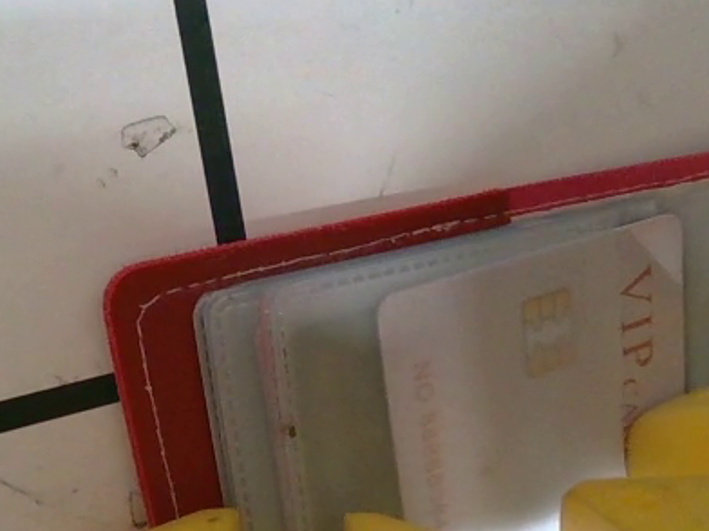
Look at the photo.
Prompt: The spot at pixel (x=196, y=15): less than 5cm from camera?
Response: no

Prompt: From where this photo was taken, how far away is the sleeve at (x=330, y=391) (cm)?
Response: 9.0cm

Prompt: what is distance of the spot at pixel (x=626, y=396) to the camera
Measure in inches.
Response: 4.4in

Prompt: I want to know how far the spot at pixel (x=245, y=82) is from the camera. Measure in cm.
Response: 8.9cm

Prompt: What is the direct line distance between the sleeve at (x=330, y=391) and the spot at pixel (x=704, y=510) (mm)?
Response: 43mm

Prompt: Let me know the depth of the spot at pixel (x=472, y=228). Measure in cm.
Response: 10.2cm

